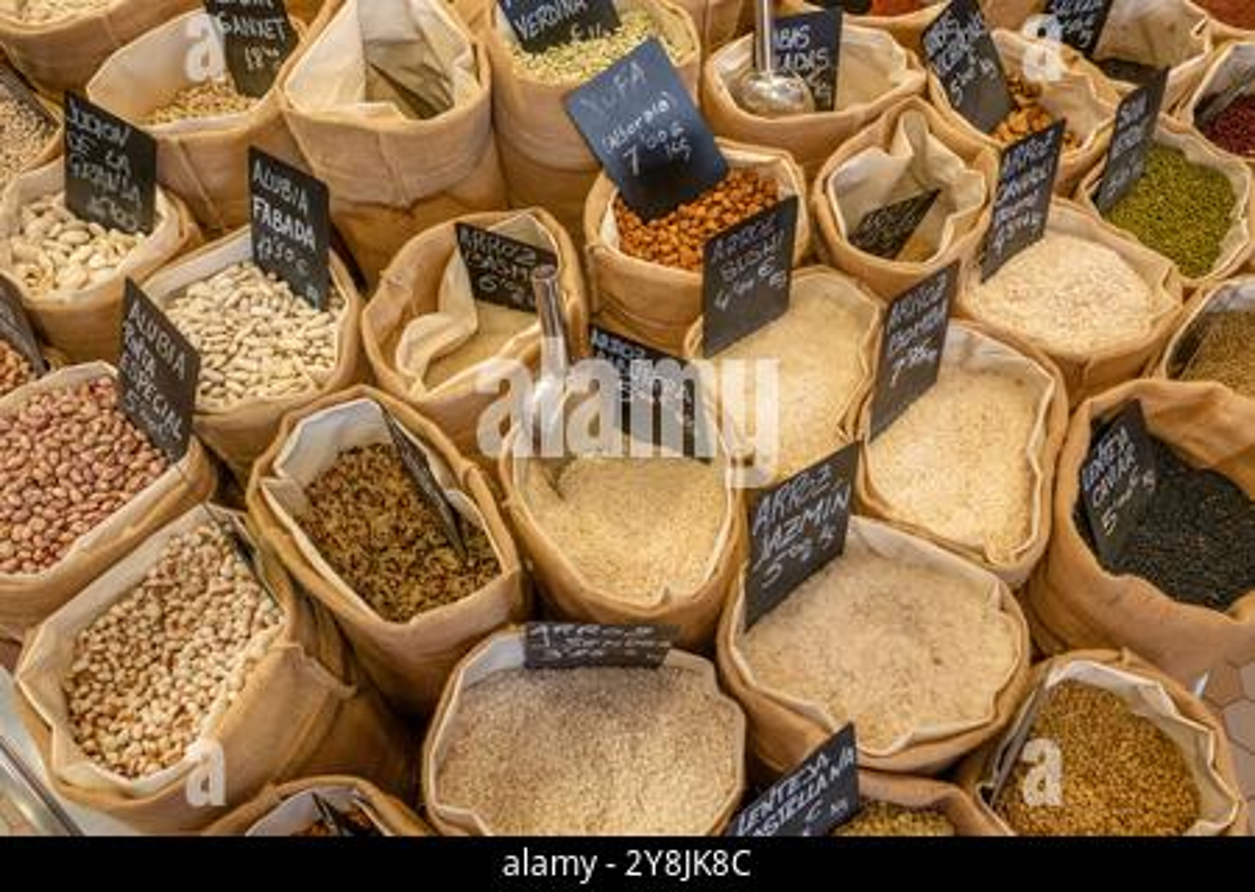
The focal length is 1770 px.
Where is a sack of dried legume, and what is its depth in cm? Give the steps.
Location: (199, 687)
Edges: (18, 667), (397, 720)
Size in pixels = sqrt((397 - 18)^2 + (720 - 667)^2) = 383 px
Physical size: about 27.2 cm
Distance from the camera = focal length * physical size / size in pixels = 1770 * 27.2 / 383 = 125.7 cm
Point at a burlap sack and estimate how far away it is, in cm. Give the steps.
Location: (246, 728)
Edges: (20, 698), (405, 731)
Size in pixels = sqrt((405 - 20)^2 + (731 - 698)^2) = 386 px
Physical size: about 27.3 cm
Distance from the camera = focal length * physical size / size in pixels = 1770 * 27.3 / 386 = 125.2 cm
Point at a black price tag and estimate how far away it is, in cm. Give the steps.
Location: (648, 132)
Edges: (609, 68), (687, 199)
Size in pixels = sqrt((687 - 609)^2 + (199 - 68)^2) = 152 px
Physical size: about 12.8 cm
Distance from the camera = focal length * physical size / size in pixels = 1770 * 12.8 / 152 = 149.1 cm
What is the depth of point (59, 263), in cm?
146.1
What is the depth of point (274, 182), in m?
1.402
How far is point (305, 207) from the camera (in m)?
1.392
